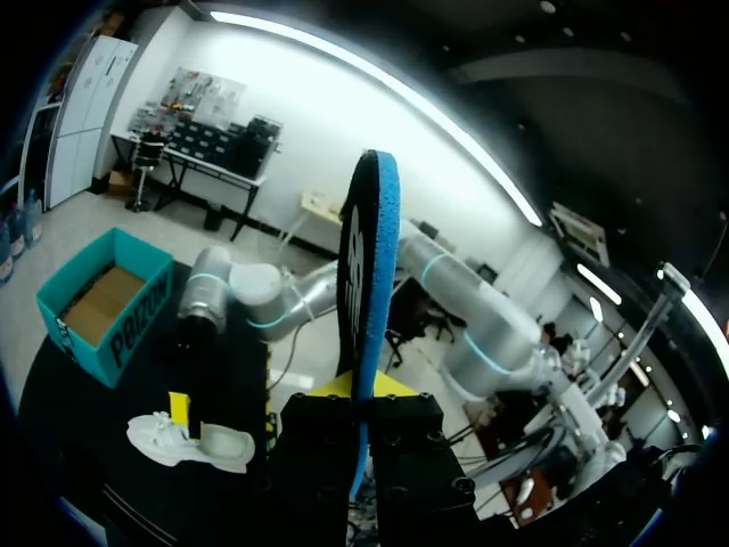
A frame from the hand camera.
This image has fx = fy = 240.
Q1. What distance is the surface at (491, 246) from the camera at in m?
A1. ~4.05 m.

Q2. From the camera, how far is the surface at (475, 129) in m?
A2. ~2.56 m.

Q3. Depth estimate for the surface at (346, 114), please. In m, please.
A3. ~2.45 m.

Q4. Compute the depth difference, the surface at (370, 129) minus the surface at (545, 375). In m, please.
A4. ~2.15 m.

